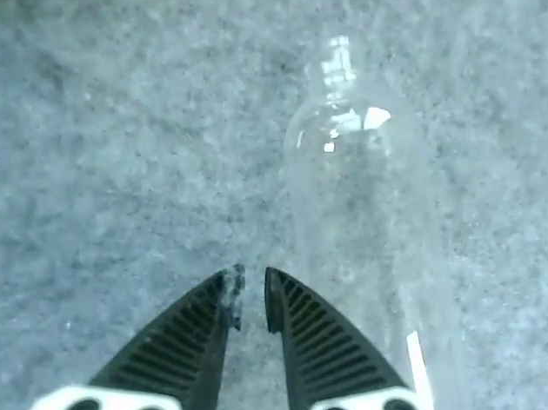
The surface at (185,284) — depth? In inches, please. Format: JSON
=> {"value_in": 5.1}
Could you estimate how far the surface at (250,137) is from the camera? In inches, please. Format: JSON
=> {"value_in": 5.4}
What is the depth value of the surface at (224,88)? In inches, please. Format: JSON
=> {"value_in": 5.4}
From the camera's viewpoint, is the surface at (328,400) closer in than the surface at (503,253)? Format: JSON
=> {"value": true}
So how far away from us is the surface at (388,181) in this picture? In inches, please. Format: JSON
=> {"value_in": 5.5}
How far is the surface at (320,80) from me, looking through this camera? In inches, please. Format: JSON
=> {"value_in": 5.6}
